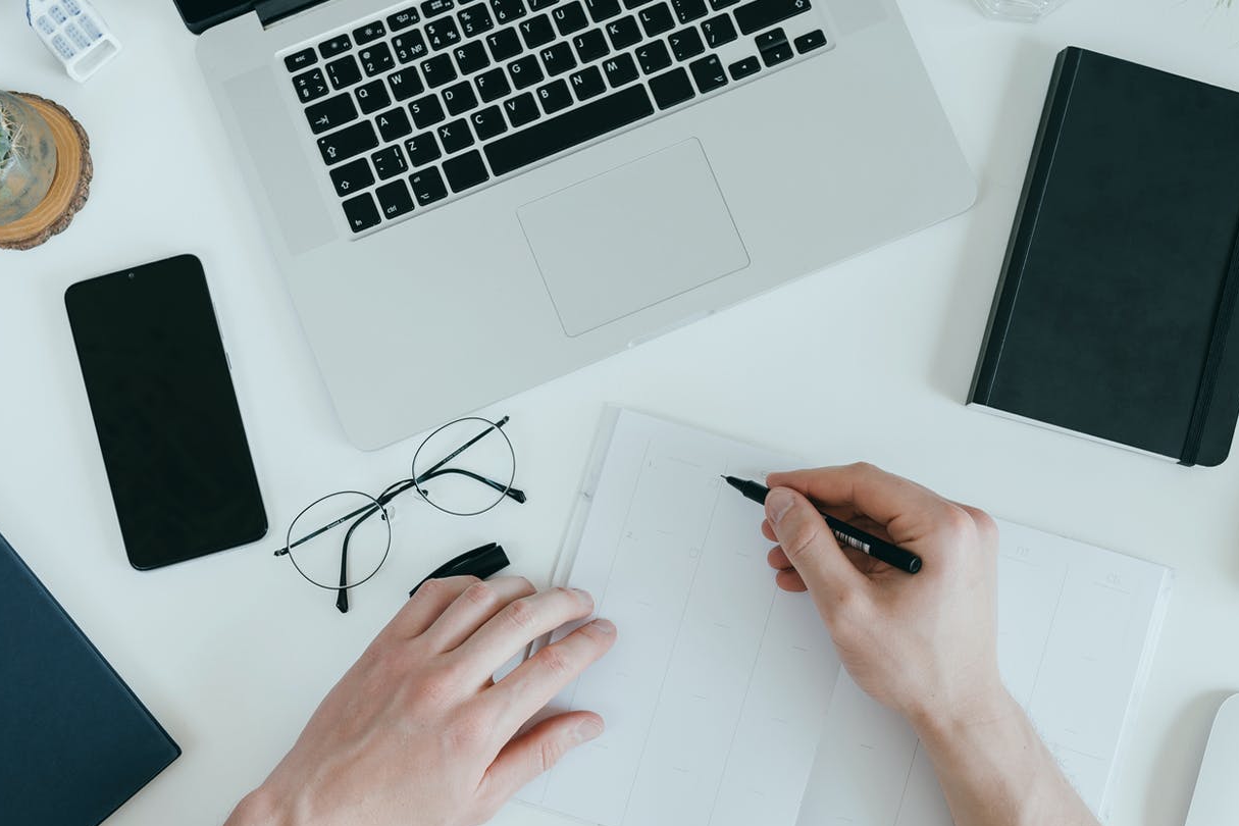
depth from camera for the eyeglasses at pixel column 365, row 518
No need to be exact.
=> Roughly 67 centimetres.
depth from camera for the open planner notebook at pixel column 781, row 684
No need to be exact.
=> Roughly 66 centimetres.
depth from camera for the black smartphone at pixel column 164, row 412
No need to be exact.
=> Roughly 66 centimetres.
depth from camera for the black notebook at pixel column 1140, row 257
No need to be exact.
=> Roughly 66 centimetres.
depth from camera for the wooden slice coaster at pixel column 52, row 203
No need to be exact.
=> Roughly 65 centimetres.
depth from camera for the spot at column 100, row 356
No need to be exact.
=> Roughly 66 centimetres.
